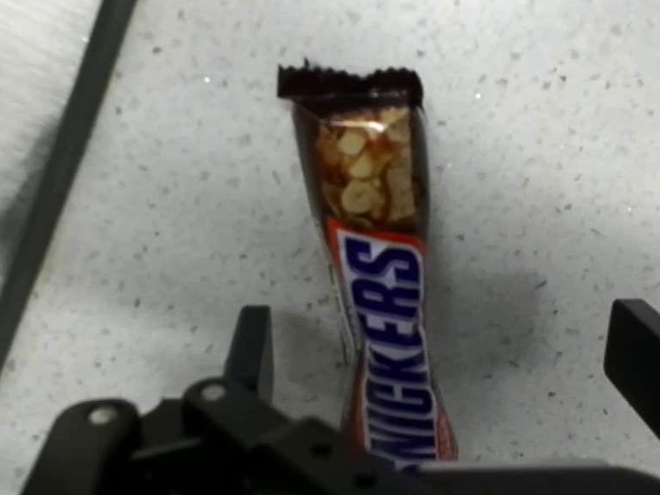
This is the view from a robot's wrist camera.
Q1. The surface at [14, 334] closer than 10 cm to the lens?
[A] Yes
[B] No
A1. B

